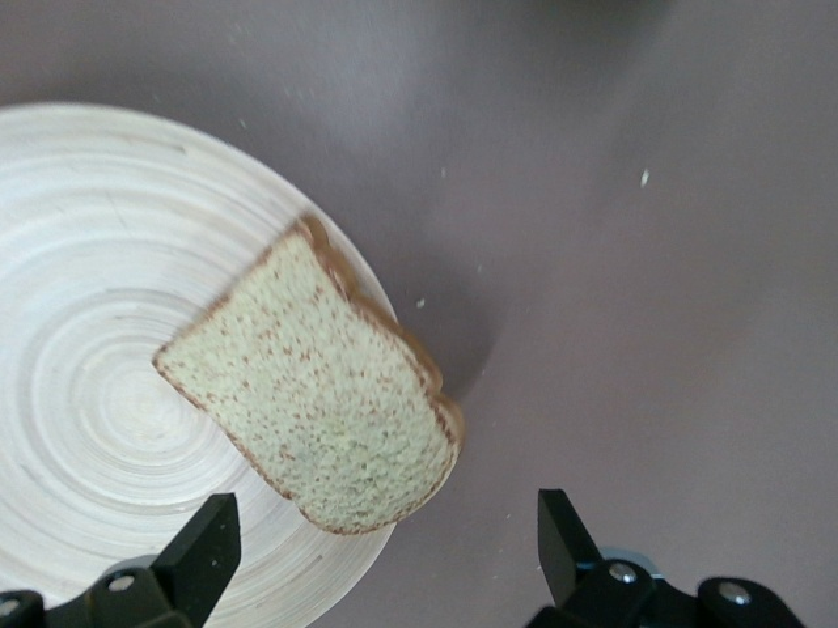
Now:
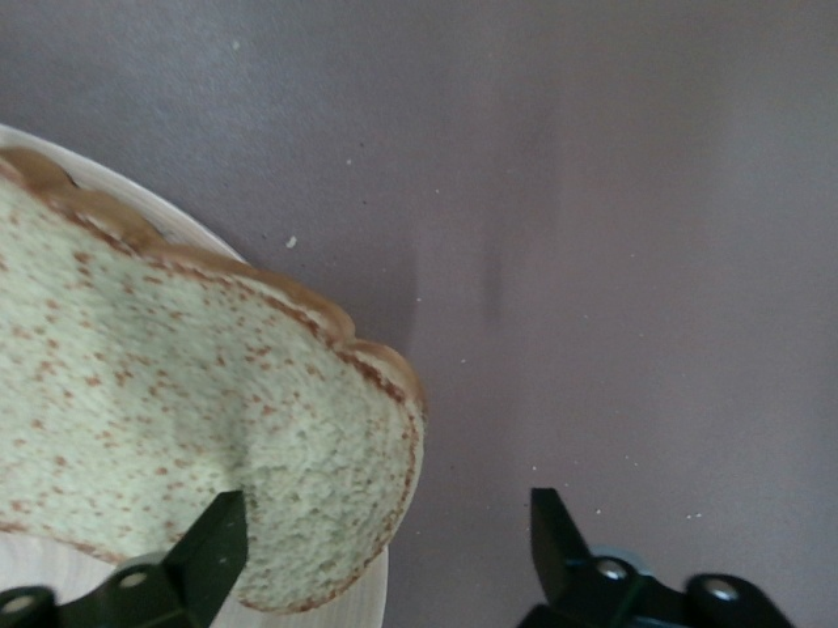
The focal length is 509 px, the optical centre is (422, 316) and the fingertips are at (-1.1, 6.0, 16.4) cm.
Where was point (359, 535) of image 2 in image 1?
[389, 505]
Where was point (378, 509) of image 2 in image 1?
[408, 496]
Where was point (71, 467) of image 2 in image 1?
[249, 390]
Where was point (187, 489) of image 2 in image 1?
[305, 432]
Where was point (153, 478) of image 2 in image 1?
[290, 417]
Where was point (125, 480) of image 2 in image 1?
[273, 411]
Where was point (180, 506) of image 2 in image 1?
[295, 440]
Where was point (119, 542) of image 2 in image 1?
[251, 442]
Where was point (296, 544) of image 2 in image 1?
[350, 493]
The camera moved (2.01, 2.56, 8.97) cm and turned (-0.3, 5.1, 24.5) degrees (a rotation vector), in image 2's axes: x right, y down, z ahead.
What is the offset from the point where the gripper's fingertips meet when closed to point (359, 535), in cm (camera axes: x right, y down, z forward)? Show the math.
Same point in image 1: (389, 505)
Lens distortion: small
Corrected for the turn = (389, 505) rotated by (0.3, -5.1, -24.5) degrees = (426, 509)
Shift in x = 426 − 359 = 67 px
Pixels from centre = 426 − 422 = 4 px
Depth = (focal length × move right − pixels from centre × move ahead) ÷ shift = (509 × 2.01 − 4 × 8.97) ÷ 67 = (1023.09 − 35.88) ÷ 67 = 987.21 ÷ 67 = 14.7 cm
Right of the camera = (x − centre x) × depth ÷ focal length = (359 − 422) × 14.7 ÷ 509 = -1.8 cm
Down from the camera = (y − centre y) × depth ÷ focal length = (535 − 316) × 14.7 ÷ 509 = 6.3 cm
Offset = (right, down, depth) − fingertips = (-1.8, 6.3, 14.7) − (-1.1, 6.0, 16.4) = (-0.7, 0.3, -1.7) cm
Between the fingers? yes
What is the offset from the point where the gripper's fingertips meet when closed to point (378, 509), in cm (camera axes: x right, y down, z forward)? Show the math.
Same point in image 1: (408, 496)
Lens distortion: small
Corrected for the turn = (408, 496) rotated by (0.3, -5.1, -24.5) degrees = (439, 492)
Shift in x = 439 − 378 = 61 px
Pixels from centre = 439 − 422 = 17 px
Depth = (focal length × move right − pixels from centre × move ahead) ÷ shift = (509 × 2.01 − 17 × 8.97) ÷ 61 = (1023.09 − 152.49) ÷ 61 = 870.6 ÷ 61 = 14.3 cm
Right of the camera = (x − centre x) × depth ÷ focal length = (378 − 422) × 14.3 ÷ 509 = -1.2 cm
Down from the camera = (y − centre y) × depth ÷ focal length = (509 − 316) × 14.3 ÷ 509 = 5.4 cm
Offset = (right, down, depth) − fingertips = (-1.2, 5.4, 14.3) − (-1.1, 6.0, 16.4) = (-0.1, -0.6, -2.1) cm
Between the fingers? yes
